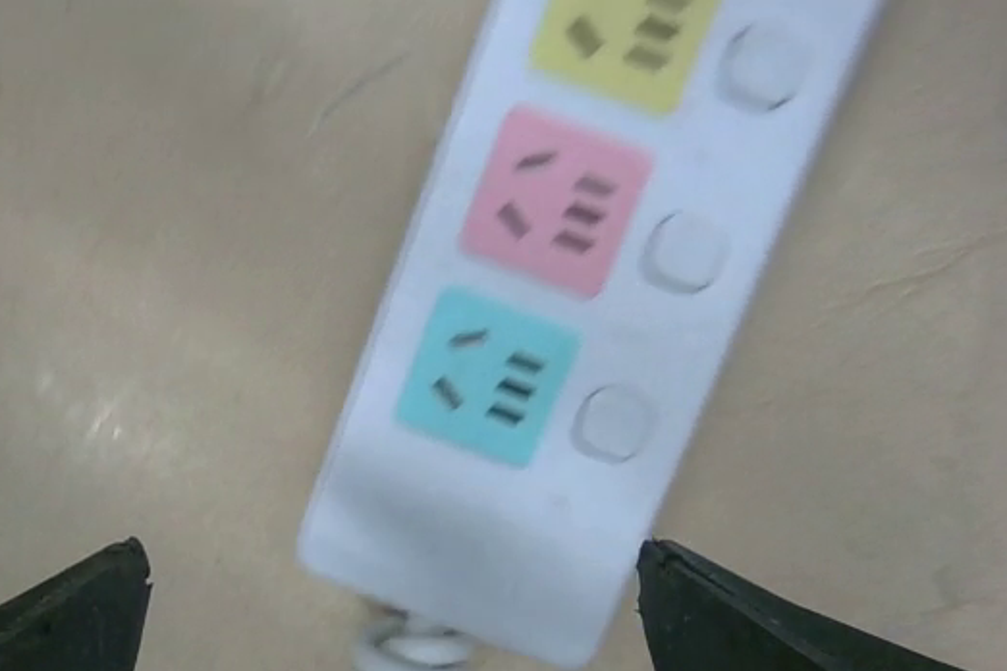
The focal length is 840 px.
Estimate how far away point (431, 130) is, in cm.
21.4
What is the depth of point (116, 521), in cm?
23.8
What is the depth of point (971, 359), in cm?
21.3
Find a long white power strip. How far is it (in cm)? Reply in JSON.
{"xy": [664, 53], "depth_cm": 17.9}
